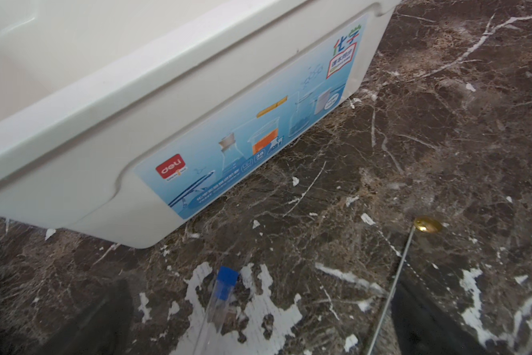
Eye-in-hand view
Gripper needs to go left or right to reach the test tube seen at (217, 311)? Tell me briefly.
Hmm, left.
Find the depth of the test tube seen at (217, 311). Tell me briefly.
20.4 centimeters, roughly.
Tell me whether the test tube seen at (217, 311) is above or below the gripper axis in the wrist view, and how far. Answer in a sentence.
Offset is 11.1 centimeters down.
